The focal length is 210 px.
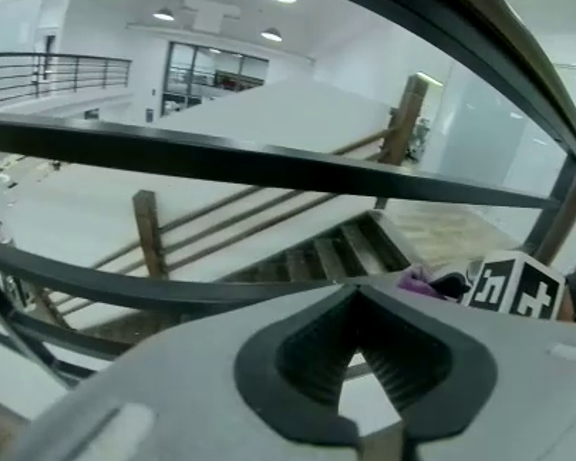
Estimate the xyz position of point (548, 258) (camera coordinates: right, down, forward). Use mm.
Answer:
(982, 189, 470)

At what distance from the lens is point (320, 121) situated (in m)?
1.484

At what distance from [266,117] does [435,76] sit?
273.6cm

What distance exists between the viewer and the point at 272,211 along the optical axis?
73.56 inches

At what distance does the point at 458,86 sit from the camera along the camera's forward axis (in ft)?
6.880

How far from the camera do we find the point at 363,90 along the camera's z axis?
8.035 ft

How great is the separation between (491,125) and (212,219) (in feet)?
11.831

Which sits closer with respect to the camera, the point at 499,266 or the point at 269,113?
the point at 499,266

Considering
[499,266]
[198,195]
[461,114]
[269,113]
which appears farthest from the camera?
[461,114]

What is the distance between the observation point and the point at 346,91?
136.3cm

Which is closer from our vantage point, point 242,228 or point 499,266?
point 499,266

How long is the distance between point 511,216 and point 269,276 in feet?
9.497

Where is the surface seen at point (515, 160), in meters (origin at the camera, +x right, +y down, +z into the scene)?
(2.766, -0.742, 1.592)

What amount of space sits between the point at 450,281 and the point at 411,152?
5.020 meters

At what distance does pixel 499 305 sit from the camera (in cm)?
13.2

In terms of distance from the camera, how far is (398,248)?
1.400 m

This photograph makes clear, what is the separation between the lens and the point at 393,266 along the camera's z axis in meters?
1.449

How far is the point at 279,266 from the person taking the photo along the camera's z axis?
193.5cm

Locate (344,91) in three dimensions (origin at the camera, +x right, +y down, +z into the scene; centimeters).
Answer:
(38.6, -104.6, 136.5)

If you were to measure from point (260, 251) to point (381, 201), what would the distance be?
1.206 meters

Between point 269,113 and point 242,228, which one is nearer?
point 269,113

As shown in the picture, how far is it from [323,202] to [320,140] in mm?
548

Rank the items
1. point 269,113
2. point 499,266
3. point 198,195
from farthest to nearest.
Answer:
point 198,195
point 269,113
point 499,266
